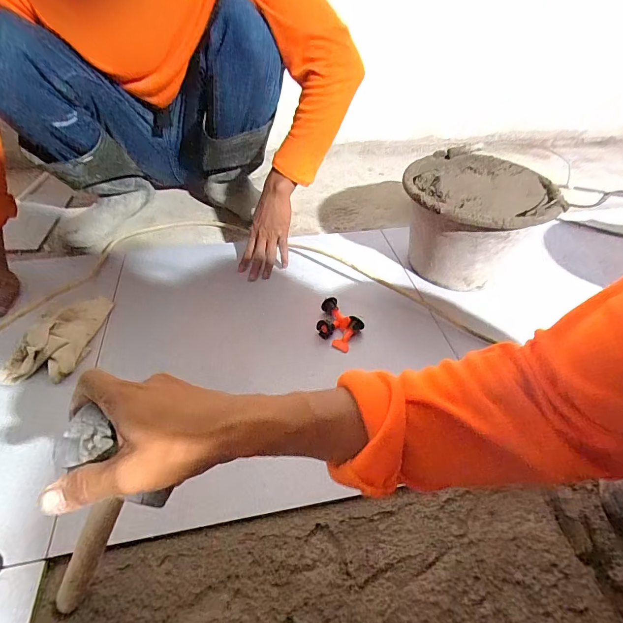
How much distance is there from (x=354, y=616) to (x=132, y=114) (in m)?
0.94

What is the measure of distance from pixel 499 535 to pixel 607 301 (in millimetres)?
350

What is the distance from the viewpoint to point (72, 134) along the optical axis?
69.1cm

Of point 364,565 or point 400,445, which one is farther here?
point 364,565

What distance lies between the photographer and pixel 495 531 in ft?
1.52

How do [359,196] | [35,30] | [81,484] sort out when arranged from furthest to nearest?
[359,196] > [35,30] > [81,484]

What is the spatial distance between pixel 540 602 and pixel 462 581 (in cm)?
8.4

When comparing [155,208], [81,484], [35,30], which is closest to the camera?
[81,484]

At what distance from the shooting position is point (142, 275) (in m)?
0.79

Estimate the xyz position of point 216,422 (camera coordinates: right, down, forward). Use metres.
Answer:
(-0.063, 0.075, 0.251)

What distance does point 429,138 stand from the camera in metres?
1.33

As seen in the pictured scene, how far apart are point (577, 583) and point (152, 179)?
1145 mm

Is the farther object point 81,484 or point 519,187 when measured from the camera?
point 519,187

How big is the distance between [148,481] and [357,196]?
3.323 ft

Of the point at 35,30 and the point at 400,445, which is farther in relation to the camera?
the point at 35,30

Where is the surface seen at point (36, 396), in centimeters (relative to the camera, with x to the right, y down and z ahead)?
(-41.8, 12.9, 57.0)

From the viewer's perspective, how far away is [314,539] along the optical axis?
453 mm

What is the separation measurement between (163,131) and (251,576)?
858mm

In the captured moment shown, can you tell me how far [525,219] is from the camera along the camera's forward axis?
2.054 feet

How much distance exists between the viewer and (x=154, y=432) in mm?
247

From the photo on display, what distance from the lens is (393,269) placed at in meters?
0.83

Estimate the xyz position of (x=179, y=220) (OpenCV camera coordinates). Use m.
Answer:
(-0.340, -0.236, 0.969)

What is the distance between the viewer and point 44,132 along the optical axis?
683 millimetres
